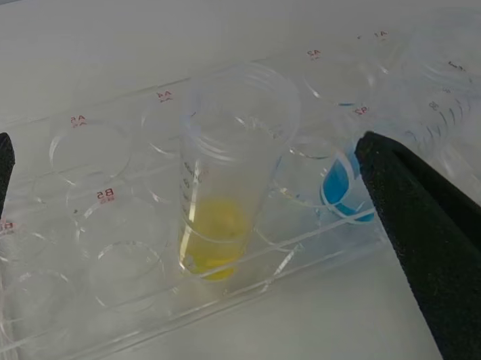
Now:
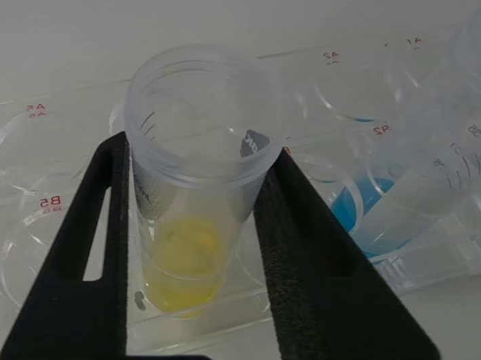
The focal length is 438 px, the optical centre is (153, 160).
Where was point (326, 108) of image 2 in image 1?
[311, 96]
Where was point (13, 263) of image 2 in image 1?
[64, 252]
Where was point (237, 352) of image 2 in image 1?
[261, 305]
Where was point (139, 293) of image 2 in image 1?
[175, 266]
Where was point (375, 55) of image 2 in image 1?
[347, 46]
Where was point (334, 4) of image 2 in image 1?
[308, 4]
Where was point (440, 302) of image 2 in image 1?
hidden
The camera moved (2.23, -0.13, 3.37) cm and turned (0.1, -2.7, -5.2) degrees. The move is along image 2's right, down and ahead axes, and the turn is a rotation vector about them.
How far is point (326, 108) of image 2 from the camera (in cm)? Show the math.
Match in image 1: (311, 96)
Lens distortion: small
Corrected for the turn = (311, 96) rotated by (-0.1, 2.7, 5.2) degrees = (340, 111)
Parallax in x = 340 - 326 = 14 px
Pixels from centre = 340 - 153 = 187 px
Depth = (focal length × move right - pixels from centre × move ahead) / parallax = (438 × 2.23 - 187 × 3.37) / 14 = (976.74 - 630.19) / 14 = 346.55 / 14 = 24.8 cm
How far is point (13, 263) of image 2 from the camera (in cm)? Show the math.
Match in image 1: (64, 252)
Lens distortion: small
Corrected for the turn = (64, 252) rotated by (-0.1, 2.7, 5.2) degrees = (77, 245)
Parallax in x = 77 - 13 = 64 px
Pixels from centre = 77 - 153 = -76 px
Depth = (focal length × move right - pixels from centre × move ahead) / parallax = (438 × 2.23 - (-76) × 3.37) / 64 = (976.74 - (-256.12)) / 64 = 1232.86 / 64 = 19.3 cm
